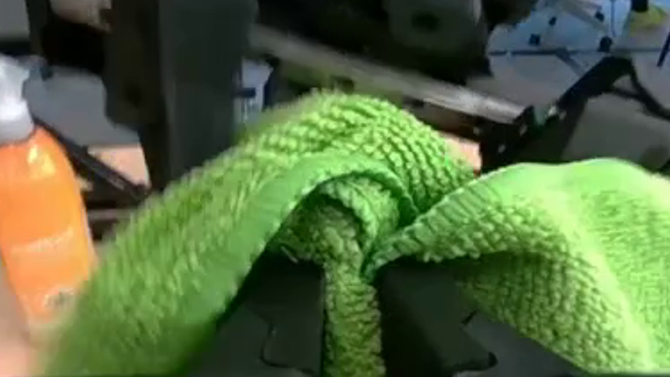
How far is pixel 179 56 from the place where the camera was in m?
0.119

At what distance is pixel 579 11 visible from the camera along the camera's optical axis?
131.01 inches

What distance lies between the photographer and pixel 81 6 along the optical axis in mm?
135

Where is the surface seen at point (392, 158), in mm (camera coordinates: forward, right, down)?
(99, 10, -5)

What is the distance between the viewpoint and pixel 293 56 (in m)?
0.146

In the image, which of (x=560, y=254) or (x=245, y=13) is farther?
(x=245, y=13)

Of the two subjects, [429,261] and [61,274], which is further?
[61,274]

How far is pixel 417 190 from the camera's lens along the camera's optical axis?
3.96 inches

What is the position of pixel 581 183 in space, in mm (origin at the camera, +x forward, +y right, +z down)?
(108, 45, -1)

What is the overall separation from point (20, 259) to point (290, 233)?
1.416 feet

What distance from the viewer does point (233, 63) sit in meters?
0.124

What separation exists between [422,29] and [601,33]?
3590 millimetres

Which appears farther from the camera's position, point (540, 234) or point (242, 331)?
point (540, 234)

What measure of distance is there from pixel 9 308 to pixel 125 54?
19.74 inches

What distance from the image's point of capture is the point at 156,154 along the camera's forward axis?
0.133 m

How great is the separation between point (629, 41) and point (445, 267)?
3586mm

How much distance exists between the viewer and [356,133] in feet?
0.327
